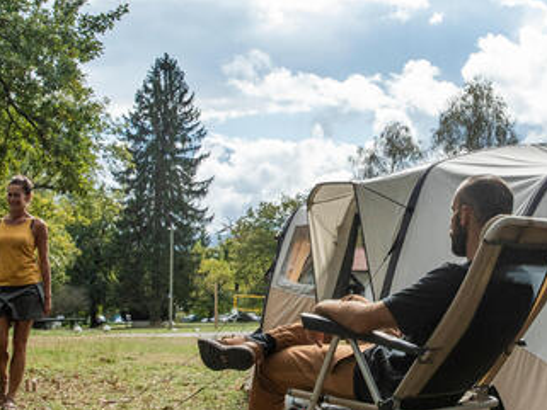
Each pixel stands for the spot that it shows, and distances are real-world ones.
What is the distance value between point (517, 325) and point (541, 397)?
90.8 inches

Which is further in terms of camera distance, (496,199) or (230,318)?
(230,318)

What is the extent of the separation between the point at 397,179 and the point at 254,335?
157 inches

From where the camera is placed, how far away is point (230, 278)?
1828 inches

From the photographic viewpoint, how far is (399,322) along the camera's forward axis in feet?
11.0

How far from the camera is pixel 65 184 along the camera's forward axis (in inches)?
454

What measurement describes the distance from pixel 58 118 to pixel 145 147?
4321 cm

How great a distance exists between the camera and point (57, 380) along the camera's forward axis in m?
10.4

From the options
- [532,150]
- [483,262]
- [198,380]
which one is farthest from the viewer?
[198,380]

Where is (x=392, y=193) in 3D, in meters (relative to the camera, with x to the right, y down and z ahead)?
(1.10, -0.11, 7.44)

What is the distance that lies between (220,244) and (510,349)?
5117cm

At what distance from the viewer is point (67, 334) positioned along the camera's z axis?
30732mm

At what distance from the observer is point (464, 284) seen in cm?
314

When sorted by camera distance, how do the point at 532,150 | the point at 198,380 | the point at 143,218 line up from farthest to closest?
the point at 143,218 → the point at 198,380 → the point at 532,150

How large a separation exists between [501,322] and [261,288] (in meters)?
46.0

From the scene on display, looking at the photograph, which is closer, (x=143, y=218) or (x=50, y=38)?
(x=50, y=38)

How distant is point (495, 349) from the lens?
3.43m

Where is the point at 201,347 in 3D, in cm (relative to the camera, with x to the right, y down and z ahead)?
(-30, 62, 366)

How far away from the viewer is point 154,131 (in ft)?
176

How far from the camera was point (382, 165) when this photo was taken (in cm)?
3906

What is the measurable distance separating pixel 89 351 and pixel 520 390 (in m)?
12.7

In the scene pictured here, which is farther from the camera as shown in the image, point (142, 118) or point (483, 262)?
point (142, 118)

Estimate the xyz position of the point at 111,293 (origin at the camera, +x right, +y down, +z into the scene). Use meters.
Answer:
(-10.18, 5.69, 55.08)
